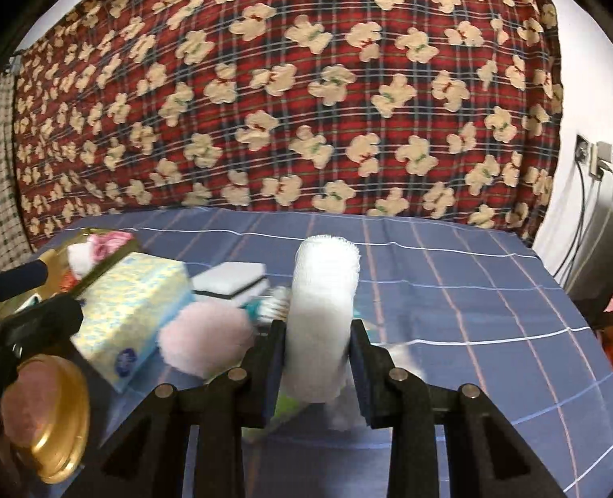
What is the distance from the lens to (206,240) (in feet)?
1.198

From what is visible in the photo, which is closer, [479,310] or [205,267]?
[479,310]

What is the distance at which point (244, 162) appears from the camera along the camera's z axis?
0.423 meters

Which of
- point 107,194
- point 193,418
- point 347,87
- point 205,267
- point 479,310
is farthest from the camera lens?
point 107,194

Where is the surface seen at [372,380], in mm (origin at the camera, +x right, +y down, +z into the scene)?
(23, 45, 74)

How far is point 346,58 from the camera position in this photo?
309 millimetres

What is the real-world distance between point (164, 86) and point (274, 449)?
539 millimetres

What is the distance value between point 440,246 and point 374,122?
0.767 feet

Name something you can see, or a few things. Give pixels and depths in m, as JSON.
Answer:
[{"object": "rolled white cloth", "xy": [324, 304], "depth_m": 0.107}, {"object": "white sponge block", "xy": [232, 282], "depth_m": 0.219}, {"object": "red plaid bear-print fabric", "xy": [292, 107], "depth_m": 0.363}, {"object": "brush", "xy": [272, 302], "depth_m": 0.184}]

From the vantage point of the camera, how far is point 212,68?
317 mm

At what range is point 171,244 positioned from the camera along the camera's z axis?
0.357 m

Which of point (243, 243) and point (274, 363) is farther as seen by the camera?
point (243, 243)

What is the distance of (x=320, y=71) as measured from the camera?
0.325 m

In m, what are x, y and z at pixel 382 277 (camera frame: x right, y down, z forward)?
(0.091, 0.034, 0.285)

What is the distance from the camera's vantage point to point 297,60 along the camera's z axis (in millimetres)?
315

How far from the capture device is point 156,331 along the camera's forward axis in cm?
18.2

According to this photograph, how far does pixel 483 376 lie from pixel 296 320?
18.4cm

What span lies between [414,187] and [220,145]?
0.361 meters
